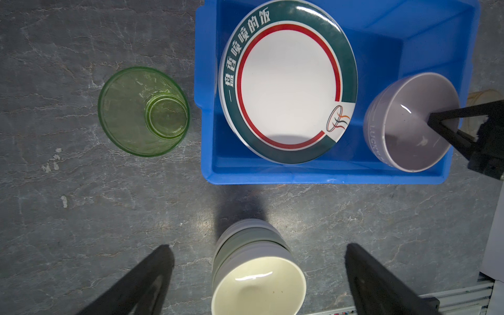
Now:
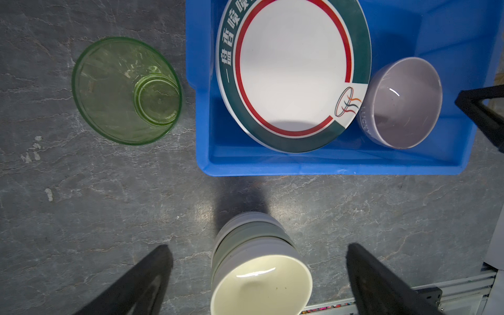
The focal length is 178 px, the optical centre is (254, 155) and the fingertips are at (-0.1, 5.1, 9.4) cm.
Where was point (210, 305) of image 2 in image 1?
[211, 308]
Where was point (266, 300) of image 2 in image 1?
[263, 304]
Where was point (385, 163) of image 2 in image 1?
[371, 173]
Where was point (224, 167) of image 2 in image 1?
[225, 176]
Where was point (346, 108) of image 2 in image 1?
[337, 124]
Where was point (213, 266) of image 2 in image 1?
[213, 271]
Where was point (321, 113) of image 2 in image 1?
[314, 128]
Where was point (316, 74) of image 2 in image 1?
[309, 94]
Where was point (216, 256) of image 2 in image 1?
[216, 260]
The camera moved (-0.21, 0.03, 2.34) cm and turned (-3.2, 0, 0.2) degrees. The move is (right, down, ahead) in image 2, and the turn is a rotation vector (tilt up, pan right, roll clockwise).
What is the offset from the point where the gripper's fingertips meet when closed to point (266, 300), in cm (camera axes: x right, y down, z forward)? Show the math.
In image 1: (263, 304)
Lens distortion: small
With the camera's turn undone = (263, 304) rotated by (3.2, 0, -0.2) degrees = (263, 288)
Disparity in y = 288 − 300 = -12 px
Pixels from centre = 288 − 155 = 133 px
Depth = (focal length × move down − pixels from centre × move ahead) ÷ disparity = (178 × 0.03 − 133 × 2.34) ÷ (-12) = (5.34 − 311.22) ÷ (-12) = -305.88 ÷ (-12) = 25.5 cm
Right of the camera ≈ 1.6 cm
Down from the camera ≈ 19.6 cm
From the fingertips = (right, down, depth) − fingertips = (1.6, 19.6, 25.5) − (-0.1, 5.1, 9.4) = (1.7, 14.5, 16.1) cm
Is that point where the fingertips would close? no
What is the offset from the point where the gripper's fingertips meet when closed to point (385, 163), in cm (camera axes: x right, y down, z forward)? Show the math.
In image 1: (371, 173)
Lens distortion: small
With the camera's turn undone = (371, 173) rotated by (3.2, 0, -0.2) degrees = (371, 163)
Disparity in x = 371 − 385 = -14 px
Pixels from centre = 371 − 254 = 117 px
Depth = (focal length × move right − pixels from centre × move ahead) ÷ disparity = (178 × (-0.21) − 117 × 2.34) ÷ (-14) = (-37.38 − 273.78) ÷ (-14) = -311.16 ÷ (-14) = 22.2 cm
Right of the camera = (x − centre x) × depth ÷ focal length = (385 − 254) × 22.2 ÷ 178 = 16.3 cm
Down from the camera = (y − centre y) × depth ÷ focal length = (163 − 155) × 22.2 ÷ 178 = 1.0 cm
From the fingertips = (right, down, depth) − fingertips = (16.3, 1.0, 22.2) − (-0.1, 5.1, 9.4) = (16.4, -4.1, 12.8) cm
Is that point where the fingertips would close? no
